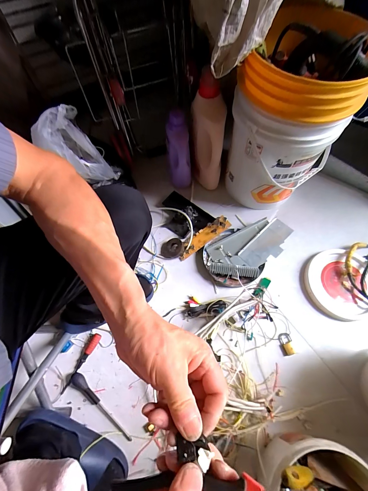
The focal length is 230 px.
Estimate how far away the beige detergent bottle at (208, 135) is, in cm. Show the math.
Edge pixels: (208, 66), (208, 190)
True size across the view ≈ 41.2 cm
Apparent size = 190 - 66 = 124 px
Distance = focal length · true size / apparent size = 230 · 41.2 / 124 = 76.4 cm
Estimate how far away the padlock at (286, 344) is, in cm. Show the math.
Edge pixels: (282, 333), (289, 356)
True size across the view ≈ 6.9 cm
Apparent size = √((289 - 282)² + (356 - 333)²) = 24 px
Distance = focal length · true size / apparent size = 230 · 6.9 / 24 = 66.1 cm
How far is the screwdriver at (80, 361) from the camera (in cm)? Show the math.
Edge pixels: (97, 334), (60, 395)
True size across the view ≈ 19.9 cm
Apparent size = √((97 - 60)² + (395 - 334)²) = 71 px
Distance = focal length · true size / apparent size = 230 · 19.9 / 71 = 64.5 cm
